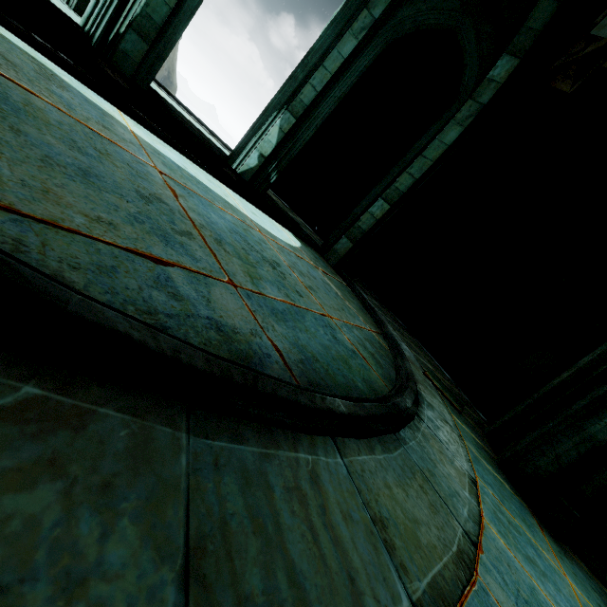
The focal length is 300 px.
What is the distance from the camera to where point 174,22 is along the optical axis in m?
6.09

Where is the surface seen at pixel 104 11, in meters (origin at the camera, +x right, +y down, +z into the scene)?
(-3.69, -5.41, 5.63)

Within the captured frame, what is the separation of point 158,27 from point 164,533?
27.1 feet

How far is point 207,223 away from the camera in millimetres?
2729

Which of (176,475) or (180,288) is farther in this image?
(180,288)

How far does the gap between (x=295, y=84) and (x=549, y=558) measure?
9138mm

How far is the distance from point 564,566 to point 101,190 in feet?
15.1

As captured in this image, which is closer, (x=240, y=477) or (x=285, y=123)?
(x=240, y=477)

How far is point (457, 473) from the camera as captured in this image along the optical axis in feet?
7.85

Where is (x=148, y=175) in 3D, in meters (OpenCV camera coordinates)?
(-1.29, -1.06, 2.52)

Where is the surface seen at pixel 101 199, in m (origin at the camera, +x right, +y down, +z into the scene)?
(-1.10, -0.57, 1.66)

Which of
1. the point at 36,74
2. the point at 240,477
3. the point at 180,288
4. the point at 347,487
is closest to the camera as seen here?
the point at 240,477

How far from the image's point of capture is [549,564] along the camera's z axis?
7.80ft

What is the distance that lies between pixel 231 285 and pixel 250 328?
42cm

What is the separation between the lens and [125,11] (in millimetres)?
5660

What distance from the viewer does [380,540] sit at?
3.72ft

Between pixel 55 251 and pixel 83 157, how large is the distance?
1.14m

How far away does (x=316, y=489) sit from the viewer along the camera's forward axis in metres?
1.08

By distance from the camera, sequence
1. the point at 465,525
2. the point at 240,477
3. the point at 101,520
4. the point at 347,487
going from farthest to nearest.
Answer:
the point at 465,525, the point at 347,487, the point at 240,477, the point at 101,520

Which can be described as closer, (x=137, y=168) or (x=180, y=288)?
(x=180, y=288)

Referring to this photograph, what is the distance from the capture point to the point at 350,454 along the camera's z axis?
1.43m

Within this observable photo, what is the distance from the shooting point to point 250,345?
1.65 metres

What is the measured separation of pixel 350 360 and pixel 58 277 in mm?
2248
